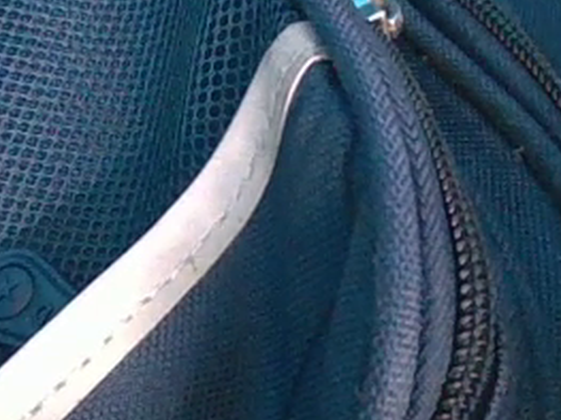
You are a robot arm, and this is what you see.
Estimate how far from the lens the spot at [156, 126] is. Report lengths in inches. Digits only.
4.7
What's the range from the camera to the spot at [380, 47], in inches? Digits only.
4.0
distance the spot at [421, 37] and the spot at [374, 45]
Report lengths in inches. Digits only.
0.8
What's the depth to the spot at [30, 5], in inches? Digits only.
5.0
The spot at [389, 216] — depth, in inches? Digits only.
3.5
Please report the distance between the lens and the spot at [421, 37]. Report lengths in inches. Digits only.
4.7
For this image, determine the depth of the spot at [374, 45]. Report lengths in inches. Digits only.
4.0
